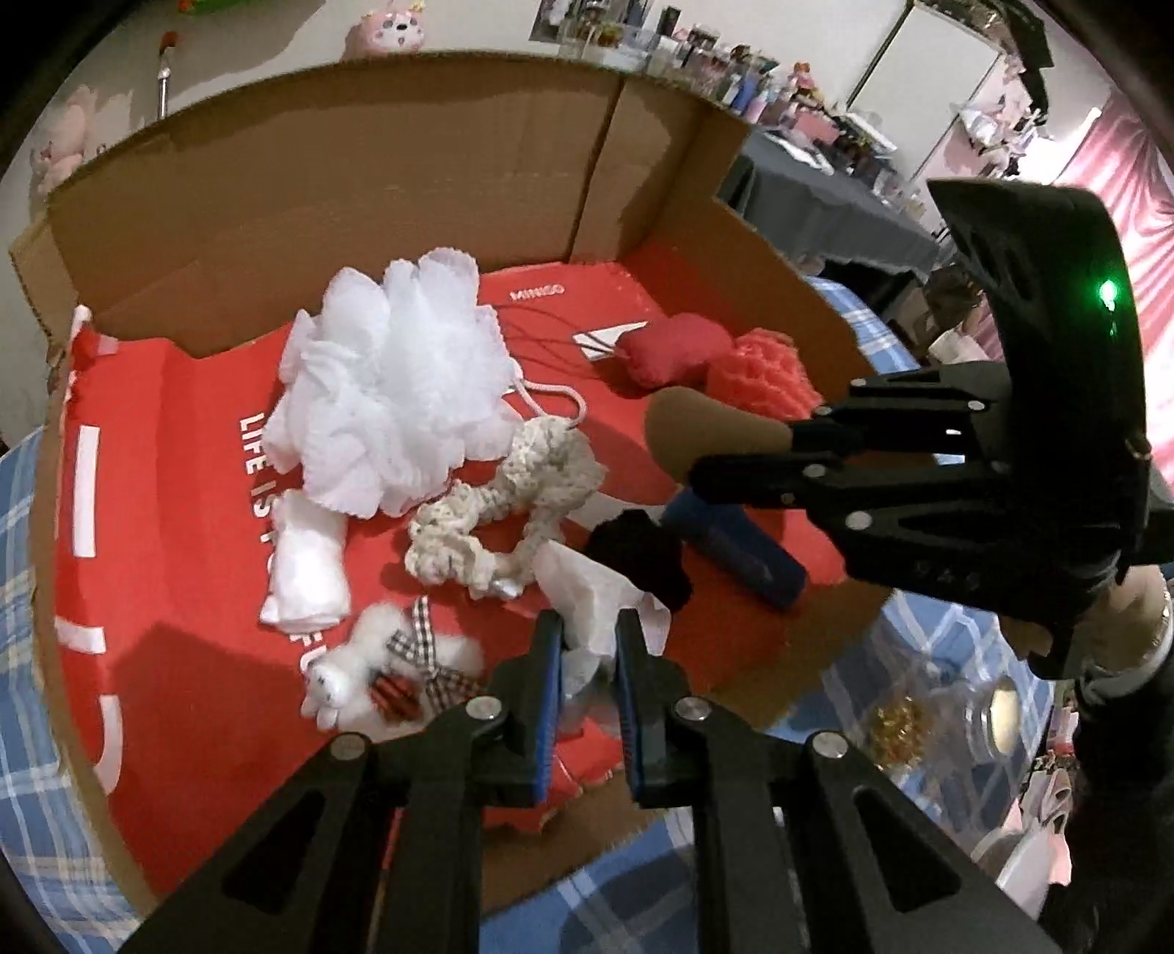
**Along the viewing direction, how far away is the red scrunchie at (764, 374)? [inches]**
7.5 inches.

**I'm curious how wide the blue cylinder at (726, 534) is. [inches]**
0.9 inches.

